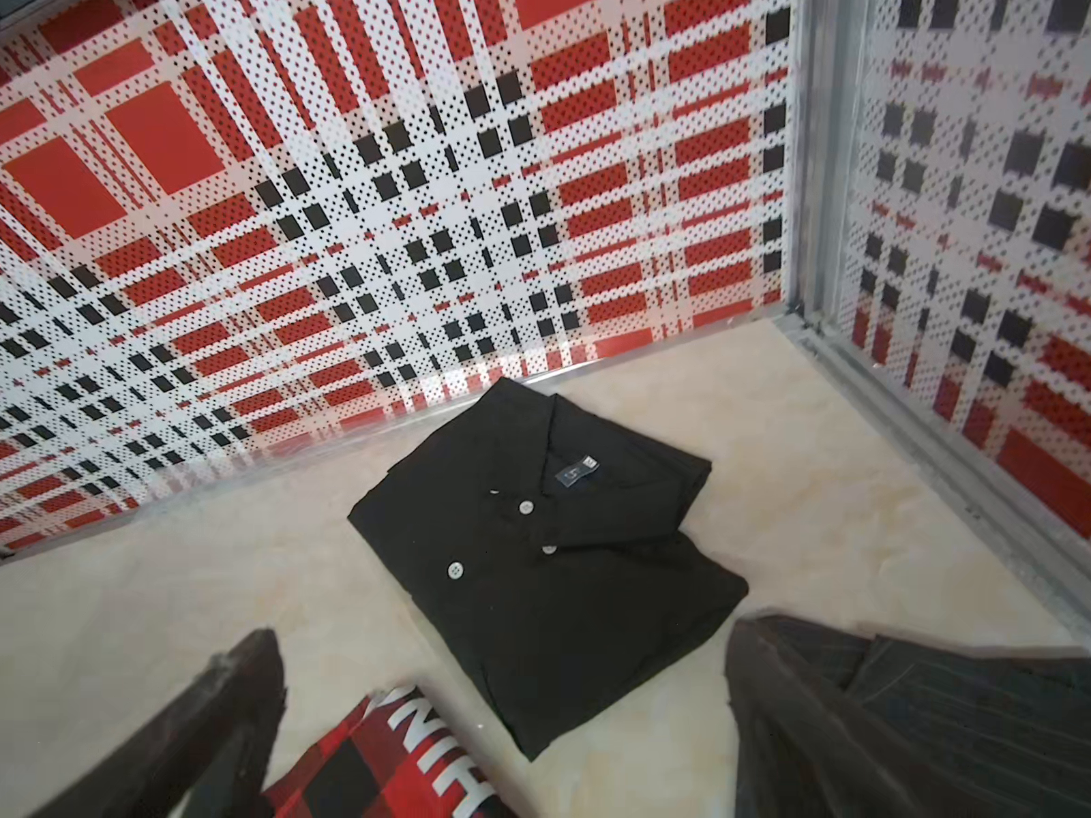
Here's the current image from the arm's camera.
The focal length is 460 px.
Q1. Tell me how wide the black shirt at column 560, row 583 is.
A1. 23.8 centimetres.

